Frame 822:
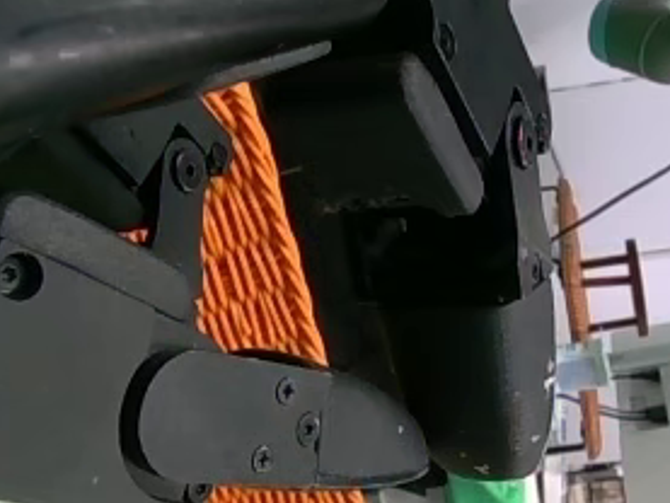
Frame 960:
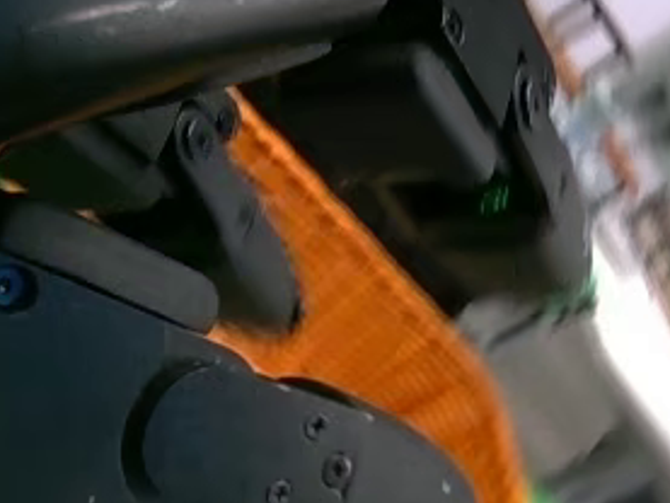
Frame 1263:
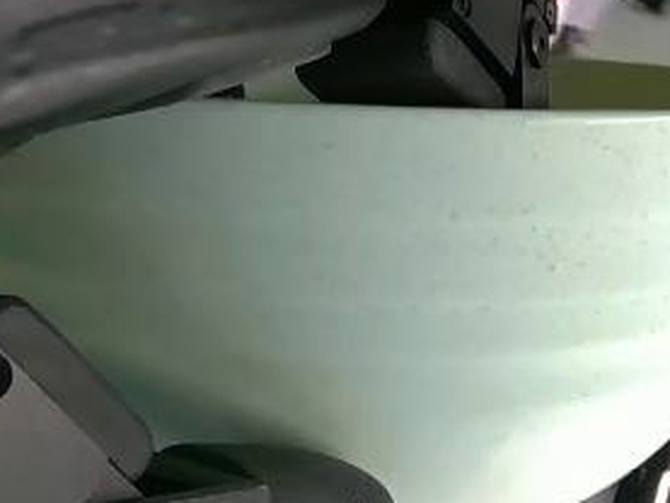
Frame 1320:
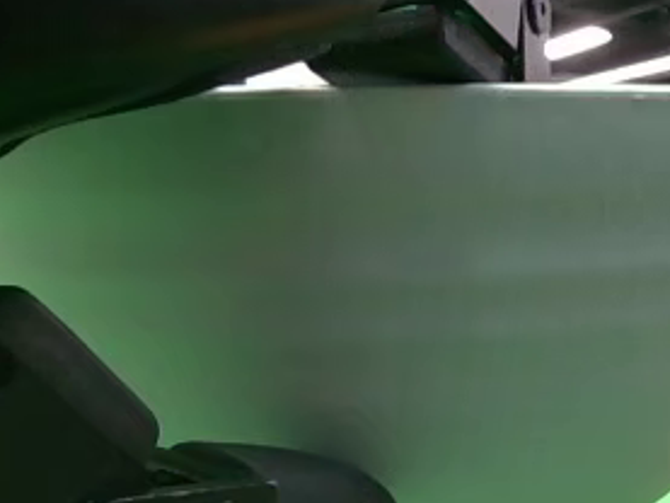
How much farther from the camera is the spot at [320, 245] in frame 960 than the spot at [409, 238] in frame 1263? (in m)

0.36 meters

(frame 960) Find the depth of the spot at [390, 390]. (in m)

0.52 meters

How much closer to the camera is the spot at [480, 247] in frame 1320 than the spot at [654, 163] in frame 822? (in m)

1.83 meters

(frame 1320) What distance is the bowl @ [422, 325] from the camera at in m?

0.11 meters

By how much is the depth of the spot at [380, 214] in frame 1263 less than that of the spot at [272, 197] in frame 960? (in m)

0.34 meters

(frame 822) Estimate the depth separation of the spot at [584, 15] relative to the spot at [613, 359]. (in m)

0.31 meters

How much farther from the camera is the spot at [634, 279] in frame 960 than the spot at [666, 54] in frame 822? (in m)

0.29 meters

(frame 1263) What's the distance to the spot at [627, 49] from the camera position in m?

1.16 meters

